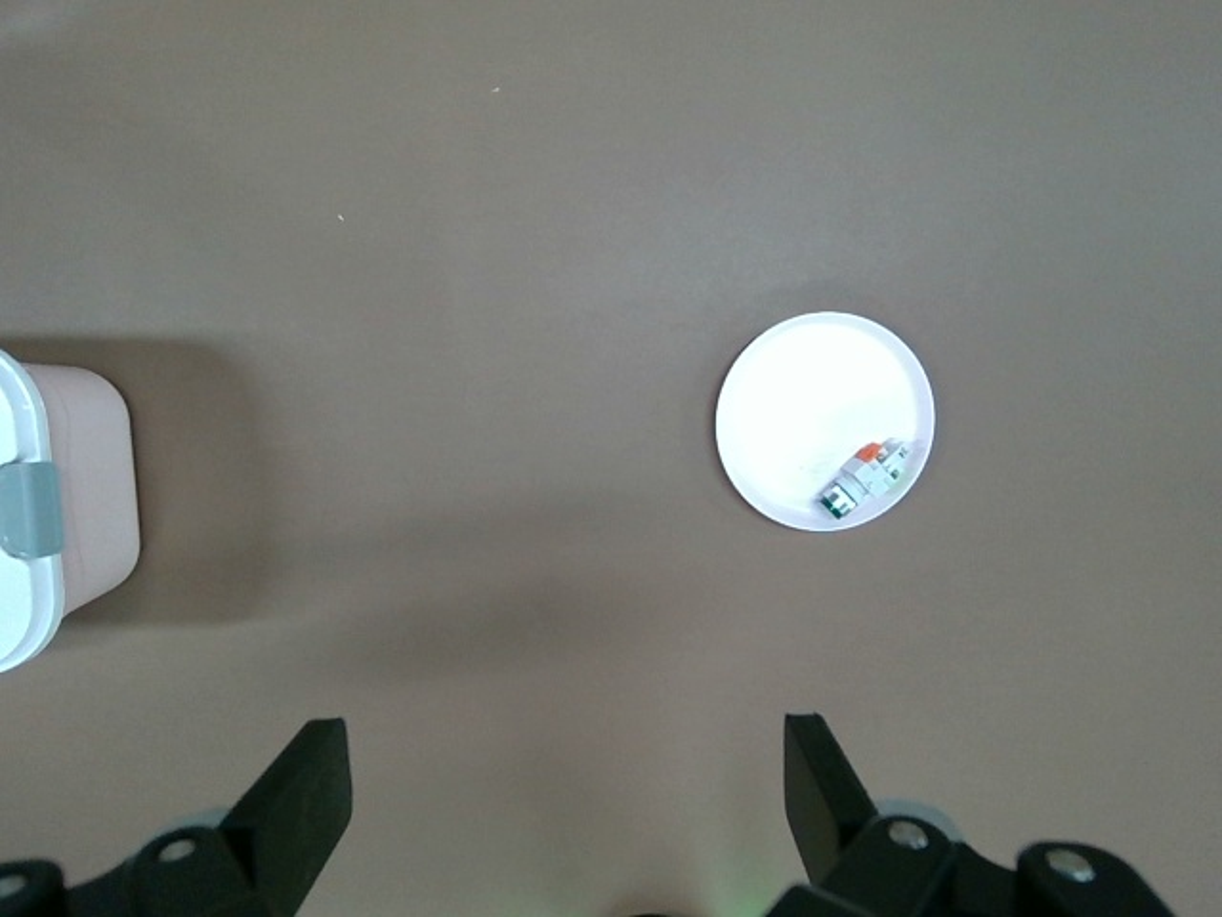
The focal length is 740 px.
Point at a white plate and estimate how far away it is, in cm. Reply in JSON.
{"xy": [825, 383], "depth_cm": 62.7}
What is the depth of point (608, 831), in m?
0.686
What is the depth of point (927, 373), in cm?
63.0
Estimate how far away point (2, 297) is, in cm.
63.0
